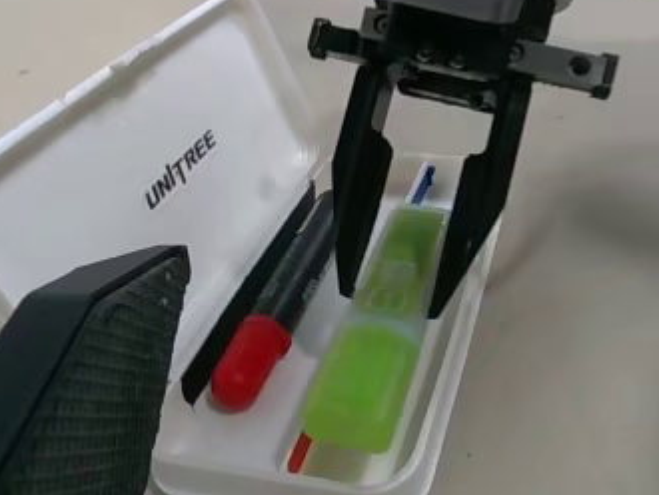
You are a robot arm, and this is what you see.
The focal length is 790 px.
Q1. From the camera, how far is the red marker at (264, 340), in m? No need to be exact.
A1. From the viewpoint of this photo, the red marker at (264, 340) is 0.23m away.

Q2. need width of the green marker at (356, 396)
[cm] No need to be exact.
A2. In reality, the green marker at (356, 396) is 2cm wide.

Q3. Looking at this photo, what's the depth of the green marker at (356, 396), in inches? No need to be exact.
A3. Measured from the camera, the green marker at (356, 396) is 8in away.

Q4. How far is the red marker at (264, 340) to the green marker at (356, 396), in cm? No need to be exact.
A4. A string stretched from the red marker at (264, 340) to the green marker at (356, 396) would measure 3cm.

